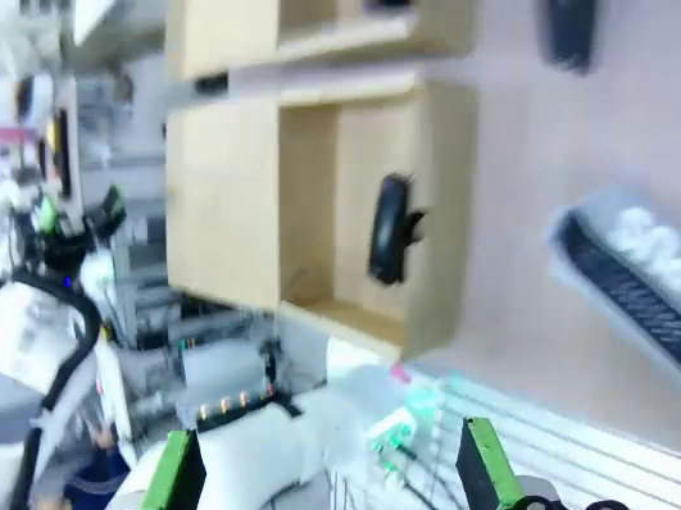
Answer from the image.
Q: If the camera panned right, would the grey pouch's distance from the centre of the view grow?
A: no
Q: If the camera had to face the grey pouch squarely, which way would it rotate, left or right?
A: right
